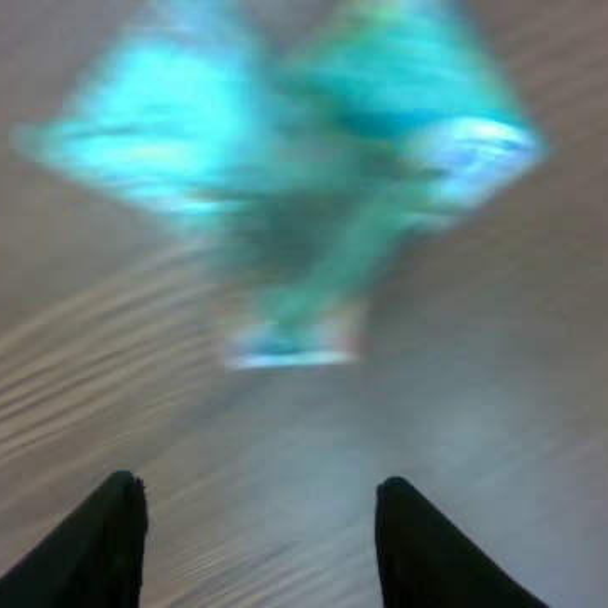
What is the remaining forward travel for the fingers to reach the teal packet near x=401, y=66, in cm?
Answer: The teal packet near x=401, y=66 lies ahead of the gripper tips, along the gripper axis, by 15.0 cm.
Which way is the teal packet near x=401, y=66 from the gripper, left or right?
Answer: Relative to the gripper, the teal packet near x=401, y=66 is on the right.
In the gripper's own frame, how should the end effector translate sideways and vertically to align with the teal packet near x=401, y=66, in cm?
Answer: In the end effector's frame, pointing the fingers straight at the teal packet near x=401, y=66 calls for a shift of 4.6 cm to the right and 6.6 cm up.
